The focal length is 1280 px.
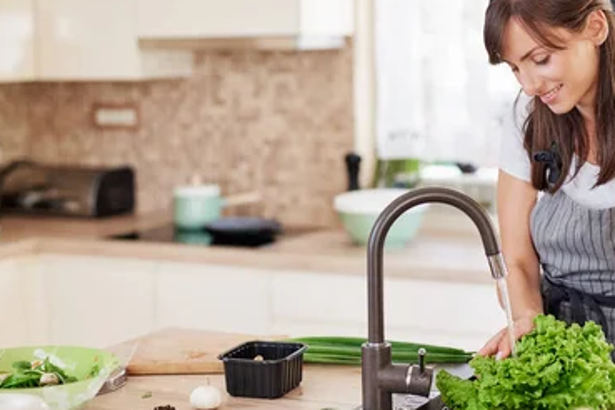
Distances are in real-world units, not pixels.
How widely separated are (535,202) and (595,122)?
0.27 meters

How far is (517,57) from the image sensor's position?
2.47 metres

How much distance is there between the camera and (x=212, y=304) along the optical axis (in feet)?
13.9

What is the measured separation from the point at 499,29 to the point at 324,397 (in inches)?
30.7

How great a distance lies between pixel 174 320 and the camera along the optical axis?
4.32 meters

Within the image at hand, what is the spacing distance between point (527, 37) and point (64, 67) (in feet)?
8.81

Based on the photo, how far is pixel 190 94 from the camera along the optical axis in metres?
5.01

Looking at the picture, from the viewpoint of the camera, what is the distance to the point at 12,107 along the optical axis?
17.4 feet

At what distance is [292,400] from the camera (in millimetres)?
2392

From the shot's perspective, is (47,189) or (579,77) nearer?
(579,77)

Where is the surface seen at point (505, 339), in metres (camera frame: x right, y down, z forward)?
(0.36, 0.24, 2.30)

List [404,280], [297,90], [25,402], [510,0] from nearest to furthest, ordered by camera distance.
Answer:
[25,402] → [510,0] → [404,280] → [297,90]

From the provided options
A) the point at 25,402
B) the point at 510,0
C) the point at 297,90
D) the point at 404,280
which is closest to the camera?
the point at 25,402

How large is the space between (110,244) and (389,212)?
246cm

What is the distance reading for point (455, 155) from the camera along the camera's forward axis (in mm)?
4574

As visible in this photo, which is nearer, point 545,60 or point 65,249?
point 545,60

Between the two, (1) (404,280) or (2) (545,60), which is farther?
(1) (404,280)

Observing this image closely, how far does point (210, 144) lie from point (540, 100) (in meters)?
2.51

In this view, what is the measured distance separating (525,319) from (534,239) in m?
0.35

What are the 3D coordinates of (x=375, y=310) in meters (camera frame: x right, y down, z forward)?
(0.12, 0.18, 2.18)

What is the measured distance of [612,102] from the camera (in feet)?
8.37

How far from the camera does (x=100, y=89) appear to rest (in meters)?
5.20

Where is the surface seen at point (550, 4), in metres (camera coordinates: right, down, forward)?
(0.46, -0.38, 2.40)
